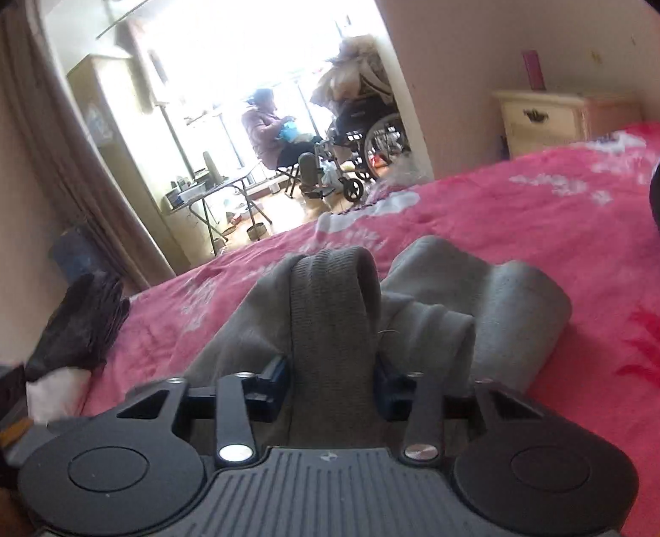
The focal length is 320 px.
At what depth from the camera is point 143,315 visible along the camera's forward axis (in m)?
0.498

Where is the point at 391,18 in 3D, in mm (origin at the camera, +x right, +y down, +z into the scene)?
(267, -1118, 1069)

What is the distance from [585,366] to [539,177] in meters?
0.363

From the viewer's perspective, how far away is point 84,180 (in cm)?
118.1

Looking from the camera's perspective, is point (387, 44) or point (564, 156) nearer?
point (564, 156)

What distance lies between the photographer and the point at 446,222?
396 mm

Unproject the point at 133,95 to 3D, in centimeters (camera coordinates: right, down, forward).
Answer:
(-135.3, -121.9, 163.9)

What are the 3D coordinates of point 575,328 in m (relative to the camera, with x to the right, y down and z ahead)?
(0.196, 0.044, 0.193)

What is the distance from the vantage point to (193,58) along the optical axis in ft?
7.736

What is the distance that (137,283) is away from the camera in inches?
56.21

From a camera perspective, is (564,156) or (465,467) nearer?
(465,467)

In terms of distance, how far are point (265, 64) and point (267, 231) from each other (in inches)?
66.53

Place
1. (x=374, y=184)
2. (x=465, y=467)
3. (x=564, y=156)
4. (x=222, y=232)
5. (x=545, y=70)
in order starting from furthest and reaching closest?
(x=222, y=232) → (x=374, y=184) → (x=545, y=70) → (x=564, y=156) → (x=465, y=467)

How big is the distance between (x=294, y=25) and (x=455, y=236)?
9.860 ft

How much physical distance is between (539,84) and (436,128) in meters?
0.553

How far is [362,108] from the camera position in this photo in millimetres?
1657

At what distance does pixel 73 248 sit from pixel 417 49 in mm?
1823

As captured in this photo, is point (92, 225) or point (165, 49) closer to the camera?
point (92, 225)

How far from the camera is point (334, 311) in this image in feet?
0.443

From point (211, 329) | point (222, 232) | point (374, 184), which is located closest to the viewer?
point (211, 329)

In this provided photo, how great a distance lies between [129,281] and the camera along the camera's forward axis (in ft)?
4.624

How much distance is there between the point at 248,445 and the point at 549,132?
4.081ft

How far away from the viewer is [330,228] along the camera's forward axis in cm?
49.9
